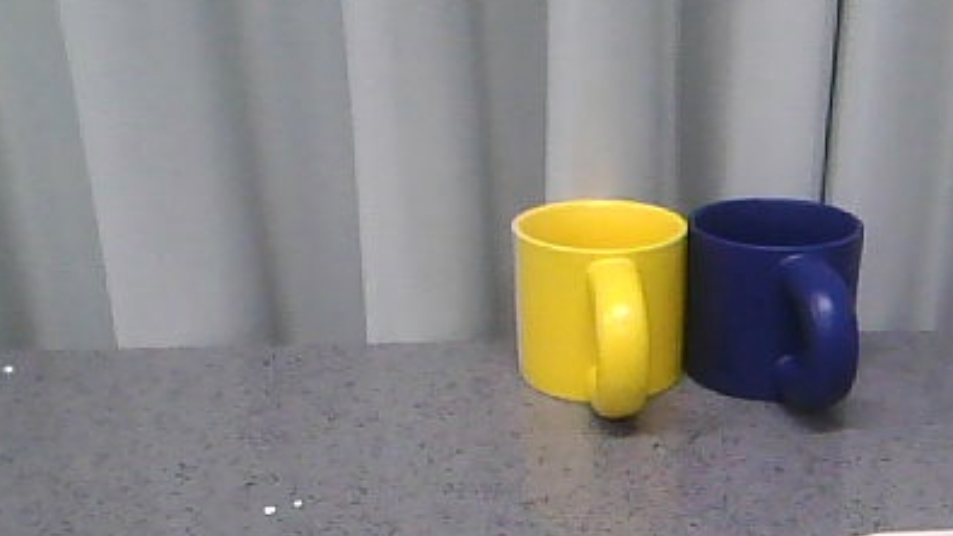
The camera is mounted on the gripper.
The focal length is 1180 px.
**Question:** The blue mug near [770, 329] stays put; if you carried the yellow mug near [599, 261] there, would you move it right or left across the image?
**Answer:** Right

**Question:** Is a gripper opening of 20 cm wide enough to fit around the yellow mug near [599, 261]?
**Answer:** Yes

